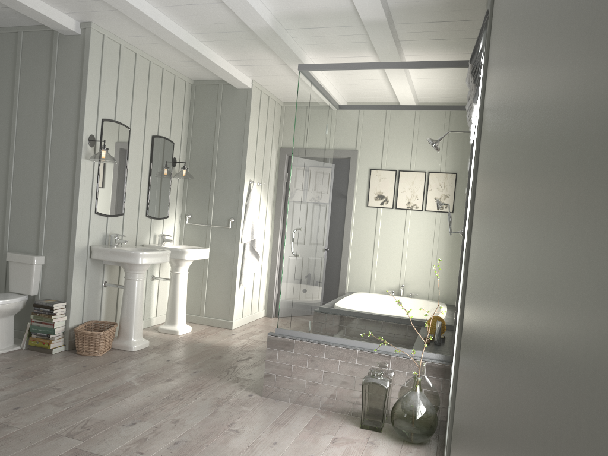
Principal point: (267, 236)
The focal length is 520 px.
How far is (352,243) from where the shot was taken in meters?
3.55

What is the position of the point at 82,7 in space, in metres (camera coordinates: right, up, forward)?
(-1.43, 1.78, 4.08)

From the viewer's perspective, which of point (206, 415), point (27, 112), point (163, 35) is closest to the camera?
point (206, 415)

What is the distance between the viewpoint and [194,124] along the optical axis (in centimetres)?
605

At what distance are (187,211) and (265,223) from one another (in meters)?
1.04

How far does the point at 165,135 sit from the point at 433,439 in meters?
3.95

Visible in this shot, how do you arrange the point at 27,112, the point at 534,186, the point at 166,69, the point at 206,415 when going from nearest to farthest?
the point at 534,186
the point at 206,415
the point at 27,112
the point at 166,69

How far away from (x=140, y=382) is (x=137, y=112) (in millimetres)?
2628

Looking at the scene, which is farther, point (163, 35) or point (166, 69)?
point (166, 69)

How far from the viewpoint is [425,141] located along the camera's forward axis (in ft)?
11.1

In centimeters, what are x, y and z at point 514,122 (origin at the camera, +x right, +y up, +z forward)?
(23, 11, 49)

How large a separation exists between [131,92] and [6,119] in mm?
1137

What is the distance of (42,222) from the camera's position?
15.0ft

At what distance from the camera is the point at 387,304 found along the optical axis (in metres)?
3.47

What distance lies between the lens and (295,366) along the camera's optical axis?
11.9ft

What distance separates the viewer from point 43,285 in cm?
458

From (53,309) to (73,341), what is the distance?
15.3 inches

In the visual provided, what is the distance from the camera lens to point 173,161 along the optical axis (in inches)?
229

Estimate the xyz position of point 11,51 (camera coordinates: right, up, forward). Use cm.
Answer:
(-229, 166, 470)

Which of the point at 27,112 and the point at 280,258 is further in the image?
the point at 280,258

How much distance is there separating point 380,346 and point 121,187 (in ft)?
9.36

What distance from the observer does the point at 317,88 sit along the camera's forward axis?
363cm

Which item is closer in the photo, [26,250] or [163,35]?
[163,35]
